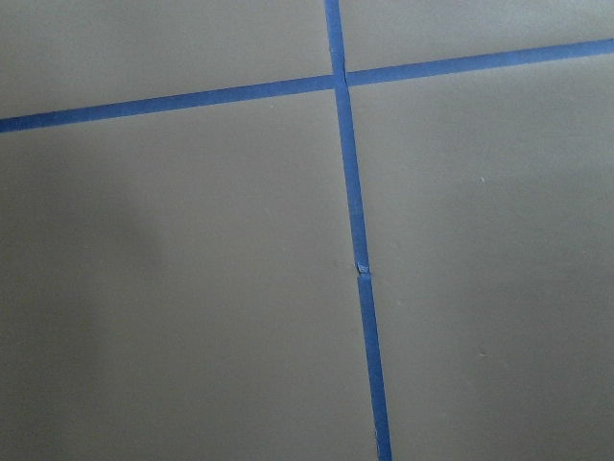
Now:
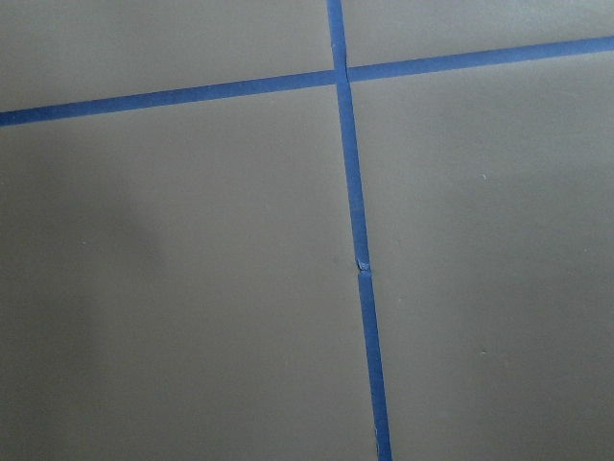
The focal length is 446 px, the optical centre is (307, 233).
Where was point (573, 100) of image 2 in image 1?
[570, 103]
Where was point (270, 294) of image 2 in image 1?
[270, 297]
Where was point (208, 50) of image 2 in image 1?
[208, 55]
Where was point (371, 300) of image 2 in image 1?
[371, 302]
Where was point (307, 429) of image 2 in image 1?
[308, 431]
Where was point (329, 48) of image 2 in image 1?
[328, 53]
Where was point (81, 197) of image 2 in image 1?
[82, 202]
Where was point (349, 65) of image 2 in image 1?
[348, 70]
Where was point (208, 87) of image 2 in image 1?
[208, 93]
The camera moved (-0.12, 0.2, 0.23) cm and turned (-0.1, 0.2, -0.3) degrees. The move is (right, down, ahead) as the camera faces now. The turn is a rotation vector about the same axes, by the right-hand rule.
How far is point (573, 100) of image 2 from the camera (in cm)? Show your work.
Same point in image 1: (570, 103)
Lens distortion: small
With the camera's turn undone = (570, 103) rotated by (0.1, -0.2, 0.3) degrees = (569, 104)
Parallax in x = 569 − 573 = -4 px, too small to triangulate
Depth ≈ 30.8 cm
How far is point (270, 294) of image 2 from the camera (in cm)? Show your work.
Same point in image 1: (270, 297)
Lens distortion: small
With the camera's turn undone = (270, 297) rotated by (0.1, -0.2, 0.3) degrees = (268, 296)
Parallax in x = 268 − 270 = -2 px, too small to triangulate
Depth ≈ 32.0 cm
